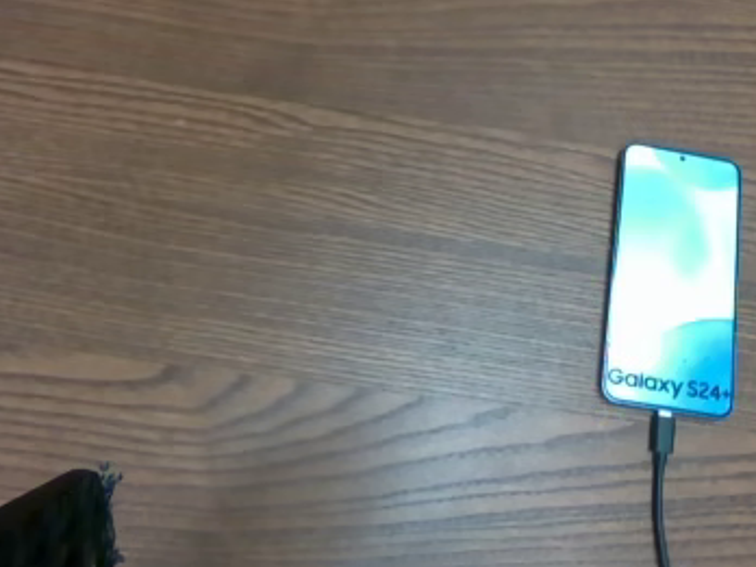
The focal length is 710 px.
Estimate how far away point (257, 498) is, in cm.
35.9
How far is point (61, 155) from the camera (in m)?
0.396
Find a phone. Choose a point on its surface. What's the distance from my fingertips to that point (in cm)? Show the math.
Where the fingertips would meet: at (446, 512), depth ≈ 9.5 cm
Phone: at (672, 294), depth ≈ 40.9 cm
Ahead = object depth - fingertip depth = 40.9 - 9.5 = 31.4 cm
Right of the fingertips ≈ 12.8 cm
Down from the fingertips ≈ -1.5 cm
Distance = sqrt(ahead^2 + right^2 + down^2) = sqrt(31.4^2 + 12.8^2 + (-1.5)^2) = 33.9 cm
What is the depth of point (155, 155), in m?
0.403
